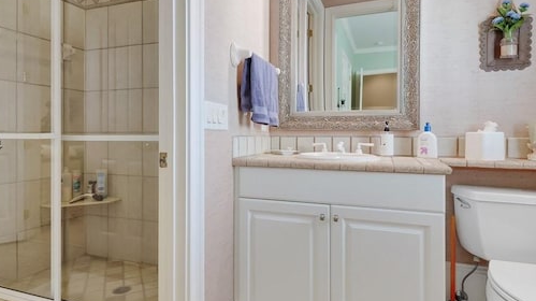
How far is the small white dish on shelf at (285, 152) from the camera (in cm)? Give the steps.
Edges: (269, 152), (298, 152)
Actual size ≈ 17.2 cm
Size in the image = 298 - 269 = 29 px
Focal length ≈ 310 px
Distance from the camera = focal length × actual size / size in the image = 310 × 17.2 / 29 = 183.9 cm
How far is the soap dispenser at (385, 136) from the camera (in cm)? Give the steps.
Edges: (387, 120), (385, 156)
Actual size ≈ 19.4 cm
Size in the image = √((387 - 385)² + (156 - 120)²) = 36 px
Distance from the camera = focal length × actual size / size in the image = 310 × 19.4 / 36 = 167.1 cm
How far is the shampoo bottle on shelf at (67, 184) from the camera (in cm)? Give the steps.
Edges: (67, 167), (66, 202)
Actual size ≈ 19.3 cm
Size in the image = √((67 - 66)² + (202 - 167)²) = 35 px
Distance from the camera = focal length × actual size / size in the image = 310 × 19.3 / 35 = 170.9 cm
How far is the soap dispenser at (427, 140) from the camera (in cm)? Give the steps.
Edges: (426, 121), (426, 158)
Actual size ≈ 19.0 cm
Size in the image = 158 - 121 = 37 px
Distance from the camera = focal length × actual size / size in the image = 310 × 19.0 / 37 = 159.2 cm
